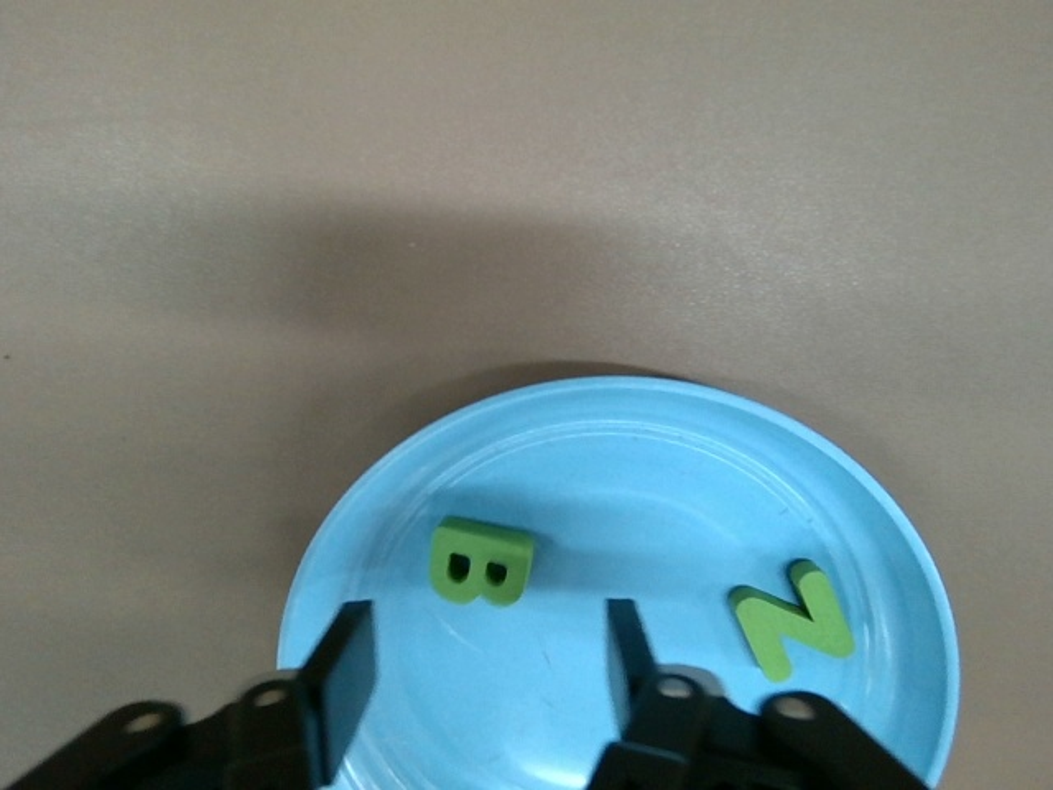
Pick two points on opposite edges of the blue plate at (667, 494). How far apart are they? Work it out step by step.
Physical size: about 17.9 cm
Edge pixels: (294, 587), (939, 578)
Apparent size = sqrt((939 - 294)^2 + (587 - 578)^2) = 645 px
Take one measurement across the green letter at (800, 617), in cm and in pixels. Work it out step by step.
Physical size: about 2.9 cm
Edge pixels: (748, 641), (836, 602)
Apparent size = sqrt((836 - 748)^2 + (641 - 602)^2) = 96 px
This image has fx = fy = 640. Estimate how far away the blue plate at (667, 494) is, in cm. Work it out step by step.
Depth = focal length * physical size / apparent size = 640 * 17.9 / 645 = 17.8 cm
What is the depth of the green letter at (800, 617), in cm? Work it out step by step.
Depth = focal length * physical size / apparent size = 640 * 2.9 / 96 = 19.3 cm
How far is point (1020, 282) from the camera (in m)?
0.181
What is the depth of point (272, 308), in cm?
19.1
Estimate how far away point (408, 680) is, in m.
0.207
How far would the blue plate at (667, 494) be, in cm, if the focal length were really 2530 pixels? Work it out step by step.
Depth = focal length * physical size / apparent size = 2530 * 17.9 / 645 = 70.2 cm
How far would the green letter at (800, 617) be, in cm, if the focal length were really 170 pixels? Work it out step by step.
Depth = focal length * physical size / apparent size = 170 * 2.9 / 96 = 5.1 cm
